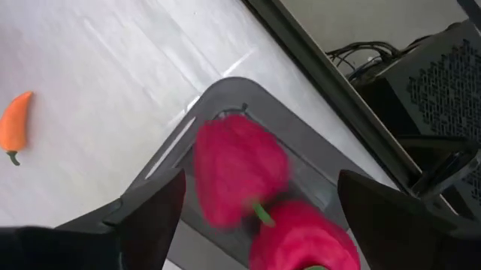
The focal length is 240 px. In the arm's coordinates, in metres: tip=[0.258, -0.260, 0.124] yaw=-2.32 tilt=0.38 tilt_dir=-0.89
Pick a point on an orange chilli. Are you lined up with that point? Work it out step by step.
Orange chilli: at (13, 117)
Going straight down, the gripper lands at: (245, 156)
Gap right in the picture ≈ -0.206 m
Gap up in the picture ≈ 0.036 m
Picture right, in the arm's axes = (cos(yaw), sin(yaw)) = (cos(-2.32), sin(-2.32)) = (-0.681, -0.732)
Picture up, in the arm's axes = (-sin(yaw), cos(yaw)) = (0.732, -0.681)
Move = gap right × picture right + gap up × picture up = -0.206 × (-0.681, -0.732) + 0.036 × (0.732, -0.681) = (0.167, 0.126) m
New position = tip + move = (0.258, -0.260) + (0.167, 0.126) = (0.425, -0.134) m
Length of the move = √(0.167² + 0.126²) = 0.209 m
Lined up (within 0.02 m)? 0.209 ≥ 0.02, so no
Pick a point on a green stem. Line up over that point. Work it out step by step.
Green stem: at (10, 153)
Going straight down, the gripper lands at: (245, 156)
Gap right in the picture ≈ -0.209 m
Gap up in the picture ≈ 0.005 m
Picture right, in the arm's axes = (cos(yaw), sin(yaw)) = (cos(-2.32), sin(-2.32)) = (-0.681, -0.732)
Picture up, in the arm's axes = (-sin(yaw), cos(yaw)) = (0.732, -0.681)
Move = gap right × picture right + gap up × picture up = -0.209 × (-0.681, -0.732) + 0.005 × (0.732, -0.681) = (0.146, 0.150) m
New position = tip + move = (0.258, -0.260) + (0.146, 0.150) = (0.404, -0.110) m
Length of the move = √(0.146² + 0.150²) = 0.209 m
Lined up to begin with (within 0.02 m)? 0.209 ≥ 0.02, so no
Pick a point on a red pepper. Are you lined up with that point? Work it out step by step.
Red pepper: at (306, 242)
Going straight down, the gripper lands at: (245, 156)
Gap right in the picture ≈ 0.037 m
Gap up in the picture ≈ -0.054 m
Picture right, in the arm's axes = (cos(yaw), sin(yaw)) = (cos(-2.32), sin(-2.32)) = (-0.681, -0.732)
Picture up, in the arm's axes = (-sin(yaw), cos(yaw)) = (0.732, -0.681)
Move = gap right × picture right + gap up × picture up = 0.037 × (-0.681, -0.732) + (-0.054) × (0.732, -0.681) = (-0.065, 0.010) m
New position = tip + move = (0.258, -0.260) + (-0.065, 0.010) = (0.193, -0.250) m
Length of the move = √((-0.065)² + 0.010²) = 0.066 m
Lined up (within 0.02 m)? 0.066 ≥ 0.02, so no
